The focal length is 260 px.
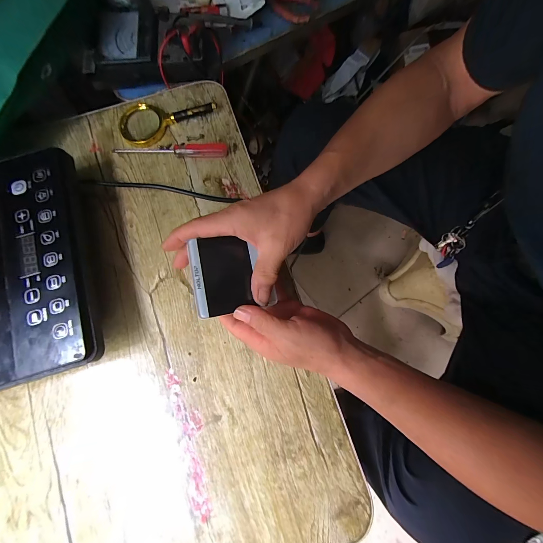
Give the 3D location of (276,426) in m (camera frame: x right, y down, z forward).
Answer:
(0.006, 0.193, 0.326)

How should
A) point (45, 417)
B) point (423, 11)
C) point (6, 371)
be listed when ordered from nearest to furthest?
point (6, 371) → point (45, 417) → point (423, 11)

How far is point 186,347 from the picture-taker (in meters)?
0.345

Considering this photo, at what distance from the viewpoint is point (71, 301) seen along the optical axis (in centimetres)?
29.6

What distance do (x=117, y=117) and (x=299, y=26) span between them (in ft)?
1.198

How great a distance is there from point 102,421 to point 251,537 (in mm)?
224

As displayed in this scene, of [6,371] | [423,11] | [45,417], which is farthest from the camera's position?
[423,11]

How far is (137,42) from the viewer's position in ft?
1.347

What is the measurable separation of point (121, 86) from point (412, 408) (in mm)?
614

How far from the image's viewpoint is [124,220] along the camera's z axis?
385 mm

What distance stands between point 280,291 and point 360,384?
13.6cm

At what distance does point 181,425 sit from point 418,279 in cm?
62.0

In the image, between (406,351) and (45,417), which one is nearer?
(45,417)

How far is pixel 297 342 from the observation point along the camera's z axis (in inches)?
9.65

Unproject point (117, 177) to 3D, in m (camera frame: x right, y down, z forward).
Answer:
(-0.236, -0.144, 0.402)

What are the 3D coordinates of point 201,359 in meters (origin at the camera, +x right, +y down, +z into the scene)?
(-0.091, 0.114, 0.341)

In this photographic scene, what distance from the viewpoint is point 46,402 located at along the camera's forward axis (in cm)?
33.2

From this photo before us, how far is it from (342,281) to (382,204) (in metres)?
0.446

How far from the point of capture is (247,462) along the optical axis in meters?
0.321

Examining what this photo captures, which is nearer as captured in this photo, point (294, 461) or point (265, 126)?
point (294, 461)

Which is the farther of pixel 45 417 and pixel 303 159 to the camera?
pixel 303 159

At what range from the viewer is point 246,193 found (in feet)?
1.267

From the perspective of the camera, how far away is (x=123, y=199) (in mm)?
392
